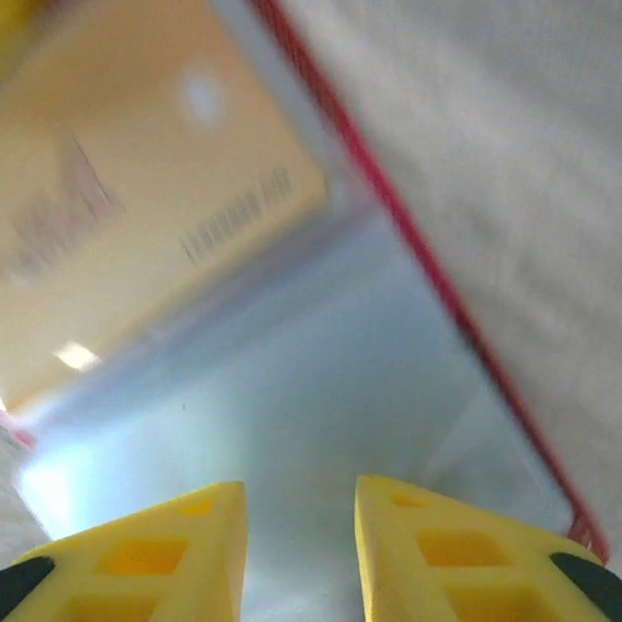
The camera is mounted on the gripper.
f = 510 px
Prompt: Give the two-axis move, ignoring depth, that centers the gripper on the tan-yellow credit card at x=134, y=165.
Response: Left 0.034 m, up 0.055 m.

Prompt: If the end effector travels 0.056 m straight along where it's pointed, does it stop short of the tan-yellow credit card? Answer yes or no.
Response: No.

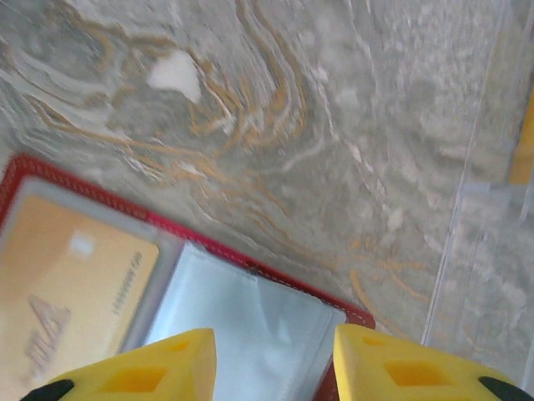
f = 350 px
Prompt: Give the two-axis move, ignoring depth, that centers the gripper on the small red folding card holder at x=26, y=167.
Response: Left 0.099 m, up 0.030 m.

Prompt: If the end effector travels 0.02 m straight along where it's pointed, does it stop short of the tan-yellow credit card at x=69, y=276? Answer yes or no.
Response: Yes.

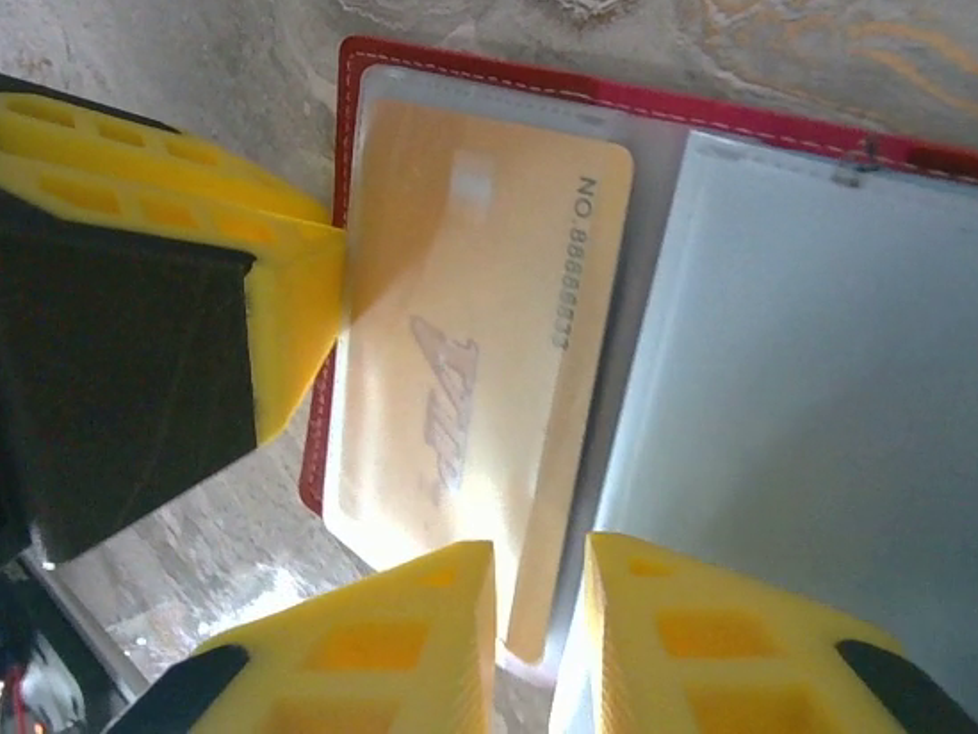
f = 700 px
Prompt: Give the two-axis move, ignoring depth, that centers the gripper on the tan-yellow credit card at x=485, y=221.
Response: Left 0.008 m, up 0.038 m.

